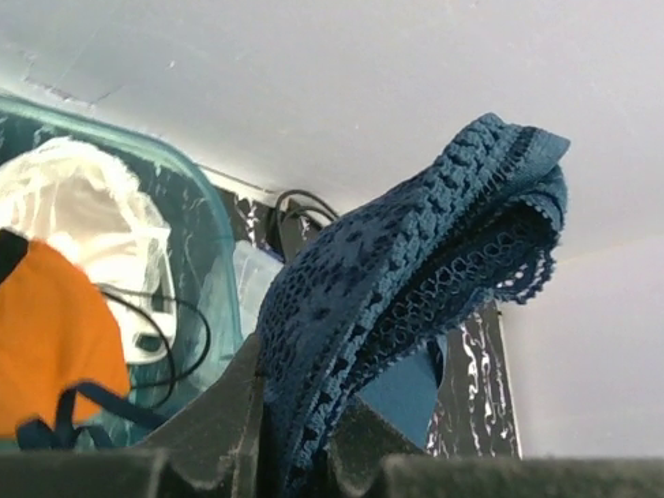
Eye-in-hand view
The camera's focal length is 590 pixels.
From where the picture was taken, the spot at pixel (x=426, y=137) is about 24.4 inches away.
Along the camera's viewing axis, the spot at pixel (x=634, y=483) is 1.3 inches out.
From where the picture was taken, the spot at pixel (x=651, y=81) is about 22.0 inches away.
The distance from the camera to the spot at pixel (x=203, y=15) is 17.4 inches.
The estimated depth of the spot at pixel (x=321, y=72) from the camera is 20.2 inches.
